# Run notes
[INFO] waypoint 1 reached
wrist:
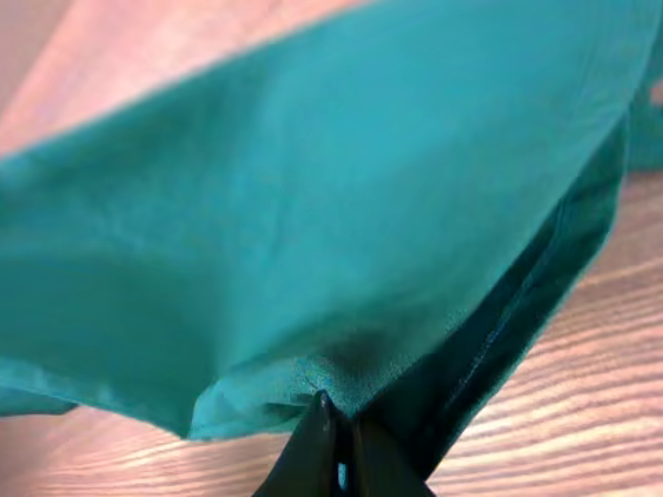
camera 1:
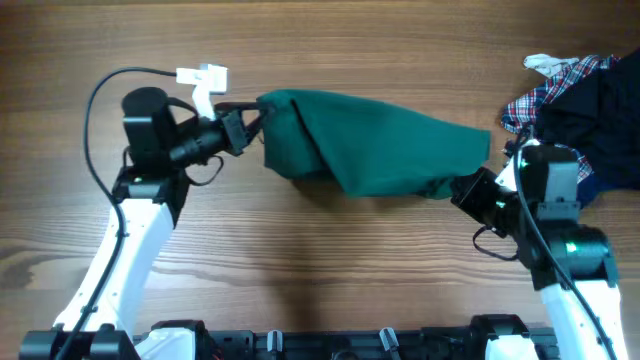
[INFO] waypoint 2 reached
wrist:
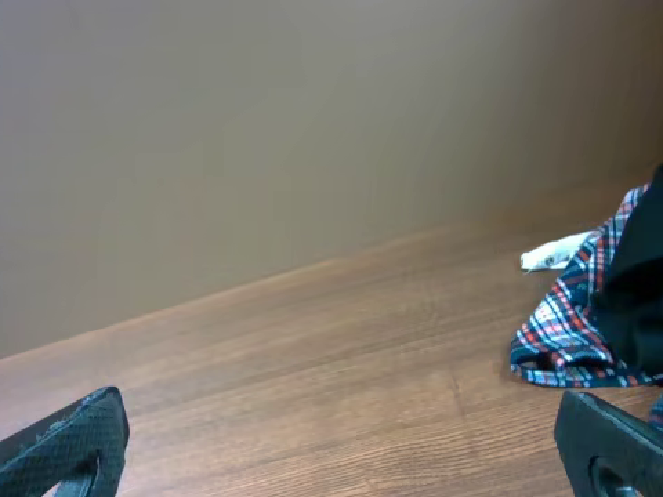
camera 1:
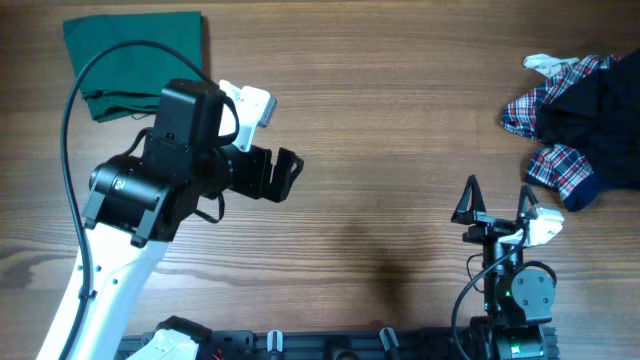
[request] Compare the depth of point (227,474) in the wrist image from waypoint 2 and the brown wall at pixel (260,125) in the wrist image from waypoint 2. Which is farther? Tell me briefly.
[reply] The brown wall at pixel (260,125) in the wrist image from waypoint 2 is further.
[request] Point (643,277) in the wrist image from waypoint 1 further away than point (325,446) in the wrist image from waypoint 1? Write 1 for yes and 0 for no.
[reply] 1
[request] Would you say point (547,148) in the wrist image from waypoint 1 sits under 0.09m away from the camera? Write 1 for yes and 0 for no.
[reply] 0
